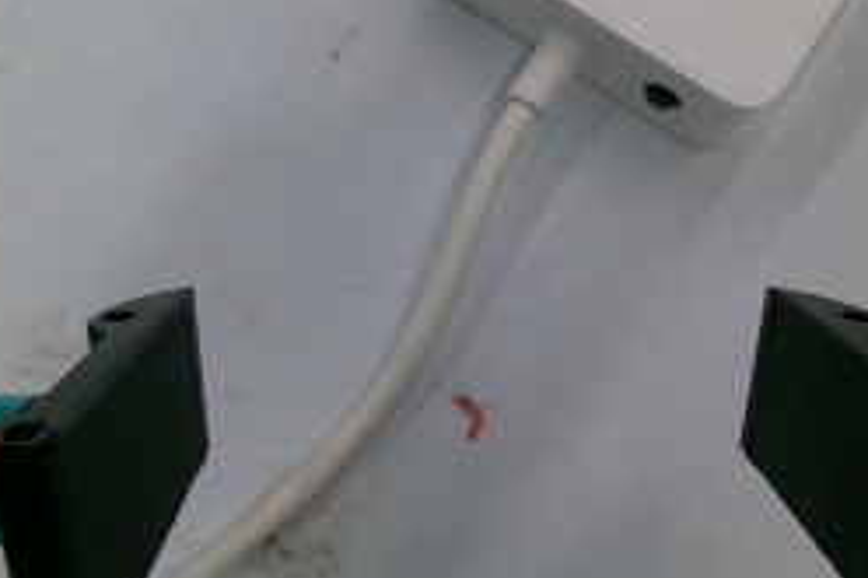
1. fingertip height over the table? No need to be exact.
Roughly 7 cm.
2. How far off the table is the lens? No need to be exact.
Roughly 18 cm.
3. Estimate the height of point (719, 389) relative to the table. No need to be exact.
Roughly 0 cm.
